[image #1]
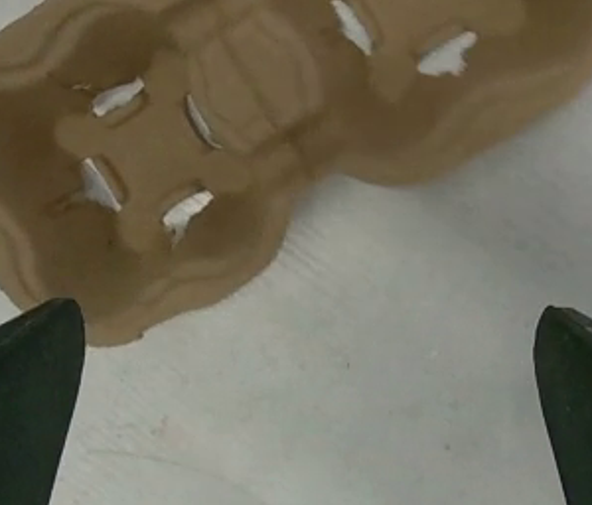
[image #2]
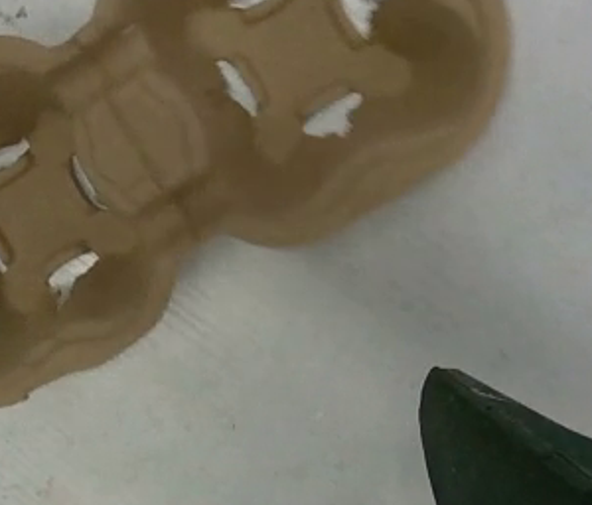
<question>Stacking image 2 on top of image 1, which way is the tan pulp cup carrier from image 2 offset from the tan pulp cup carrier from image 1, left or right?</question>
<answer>Left.</answer>
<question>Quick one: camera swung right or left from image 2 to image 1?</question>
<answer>Left.</answer>
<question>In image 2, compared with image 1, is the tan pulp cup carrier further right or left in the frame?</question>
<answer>Left.</answer>
